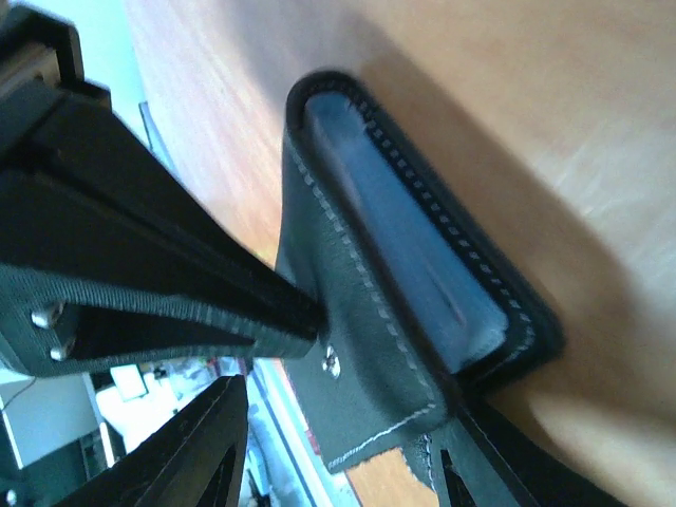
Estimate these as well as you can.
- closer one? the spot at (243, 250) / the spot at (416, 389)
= spot at (416, 389)
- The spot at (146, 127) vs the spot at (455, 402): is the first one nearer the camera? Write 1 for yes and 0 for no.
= 0
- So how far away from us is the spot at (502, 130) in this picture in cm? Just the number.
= 6.3
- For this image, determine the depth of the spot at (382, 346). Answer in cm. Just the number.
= 7.8
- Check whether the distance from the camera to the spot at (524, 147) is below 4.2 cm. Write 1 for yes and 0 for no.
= 0
